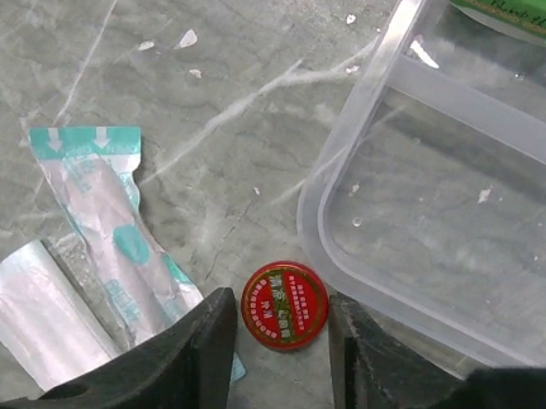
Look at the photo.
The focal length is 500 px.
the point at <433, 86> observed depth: 14.7cm
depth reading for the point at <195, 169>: 15.6cm
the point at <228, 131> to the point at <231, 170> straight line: 1.2cm
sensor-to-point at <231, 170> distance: 15.4cm
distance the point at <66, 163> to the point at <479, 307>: 13.5cm
